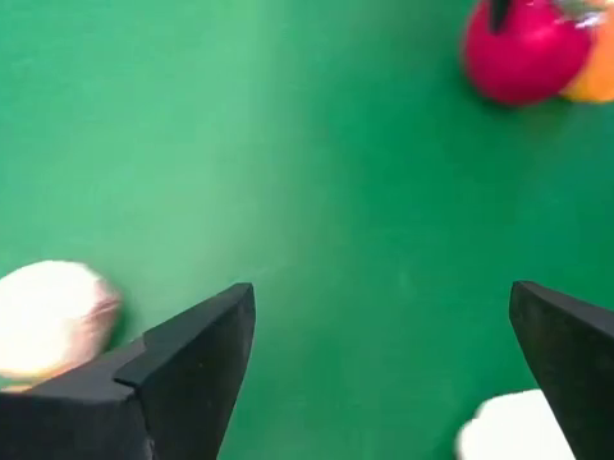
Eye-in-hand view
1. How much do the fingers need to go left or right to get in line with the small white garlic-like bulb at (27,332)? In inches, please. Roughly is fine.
left by 4
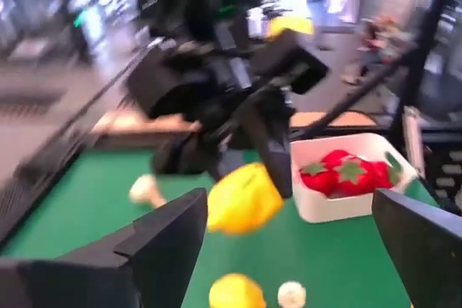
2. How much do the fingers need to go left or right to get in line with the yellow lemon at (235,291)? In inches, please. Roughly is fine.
left by 2
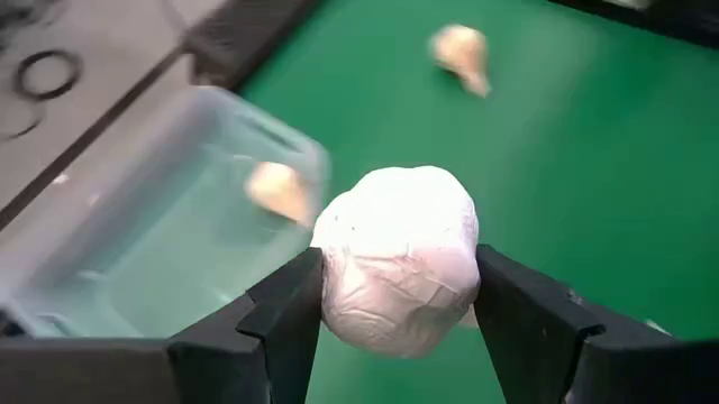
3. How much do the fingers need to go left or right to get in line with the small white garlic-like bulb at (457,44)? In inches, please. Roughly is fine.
right by 3
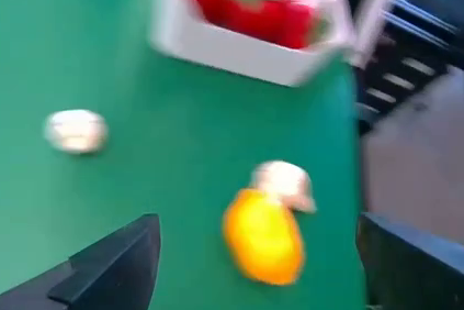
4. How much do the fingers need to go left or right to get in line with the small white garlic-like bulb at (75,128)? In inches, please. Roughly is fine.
left by 5
